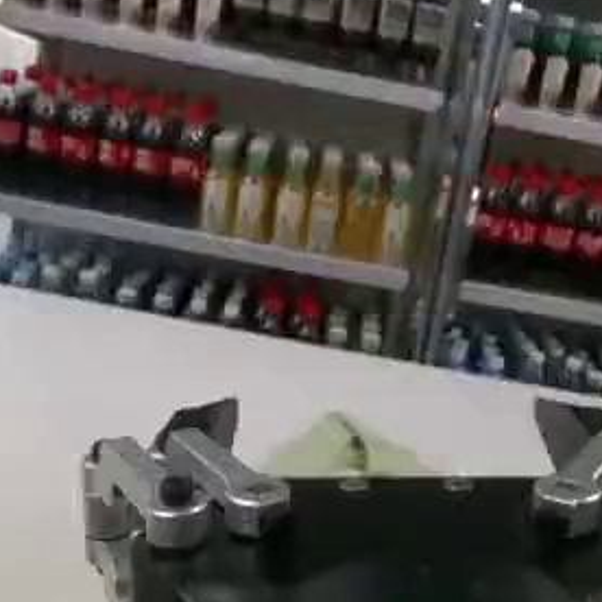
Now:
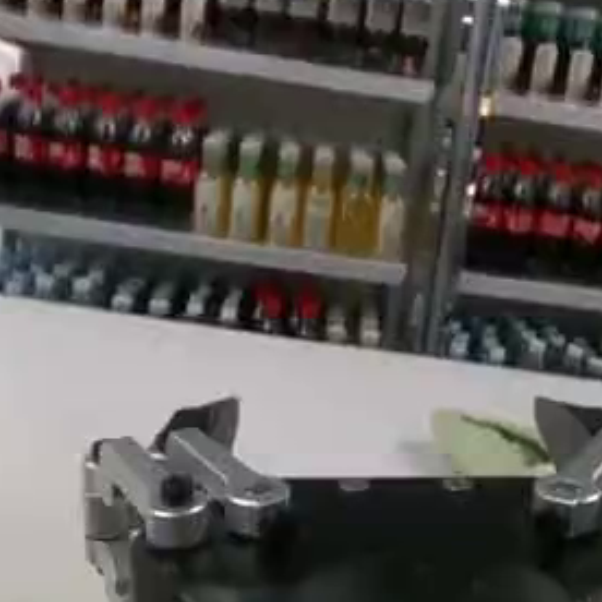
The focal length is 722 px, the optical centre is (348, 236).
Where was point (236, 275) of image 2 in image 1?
[241, 274]
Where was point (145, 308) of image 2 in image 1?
[149, 304]
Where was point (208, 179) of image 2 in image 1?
[216, 178]
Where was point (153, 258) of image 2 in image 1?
[160, 254]
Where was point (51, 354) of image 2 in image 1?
[51, 346]
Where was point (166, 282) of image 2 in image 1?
[171, 278]
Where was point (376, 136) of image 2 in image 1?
[384, 142]
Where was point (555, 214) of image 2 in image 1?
[559, 227]
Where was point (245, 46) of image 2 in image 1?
[258, 48]
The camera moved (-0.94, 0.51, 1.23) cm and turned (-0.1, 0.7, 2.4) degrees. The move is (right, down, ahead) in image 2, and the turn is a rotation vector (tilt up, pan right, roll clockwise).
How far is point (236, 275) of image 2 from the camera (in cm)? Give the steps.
Same point in image 1: (241, 274)
Lens distortion: small
Corrected for the turn = (241, 274) rotated by (0.1, -0.7, -2.4) degrees = (234, 277)
Parallax in x = 234 - 236 = -2 px, too small to triangulate
Depth by eye ≈ 163.5 cm
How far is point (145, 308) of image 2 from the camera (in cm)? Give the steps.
Same point in image 1: (149, 304)
Lens distortion: small
Corrected for the turn = (149, 304) rotated by (0.1, -0.7, -2.4) degrees = (143, 311)
Parallax in y = 311 - 308 = 3 px, too small to triangulate
Depth by eye ≈ 147.1 cm
